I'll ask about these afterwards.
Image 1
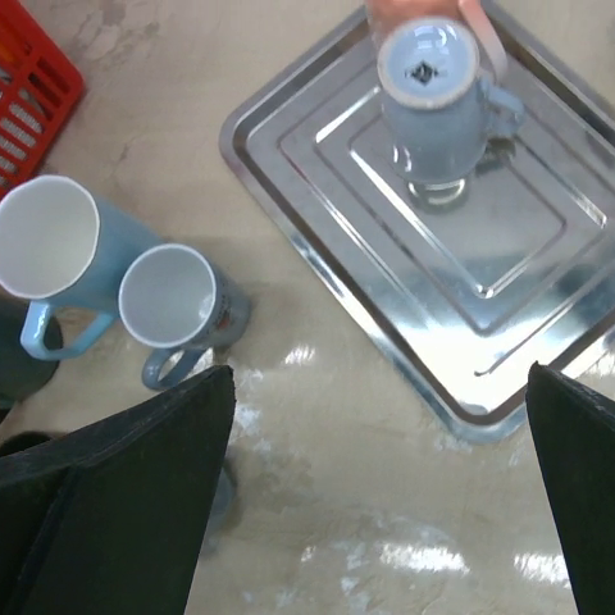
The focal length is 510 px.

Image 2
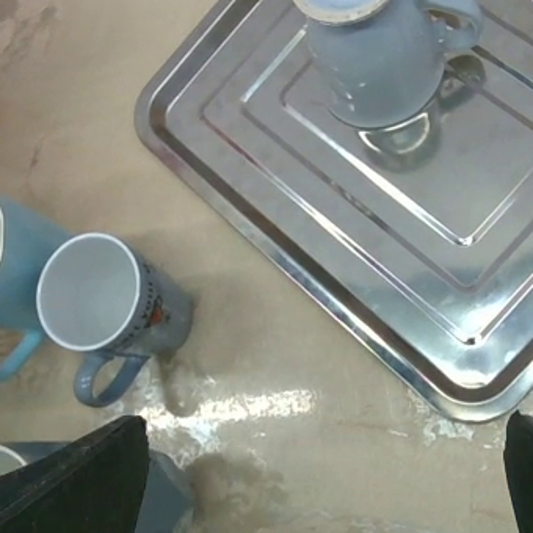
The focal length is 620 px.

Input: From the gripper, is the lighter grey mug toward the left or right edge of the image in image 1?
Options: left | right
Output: right
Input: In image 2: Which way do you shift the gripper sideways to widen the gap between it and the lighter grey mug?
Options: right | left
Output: left
